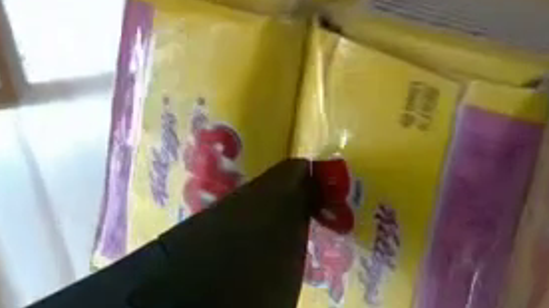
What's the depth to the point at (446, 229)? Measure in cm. 9.5 cm
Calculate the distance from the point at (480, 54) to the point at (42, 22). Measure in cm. 29.9 cm
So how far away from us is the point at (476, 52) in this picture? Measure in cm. 9.0 cm
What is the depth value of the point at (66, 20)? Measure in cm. 33.6 cm
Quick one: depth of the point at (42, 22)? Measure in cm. 34.7 cm
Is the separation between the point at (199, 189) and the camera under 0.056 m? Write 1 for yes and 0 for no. 0
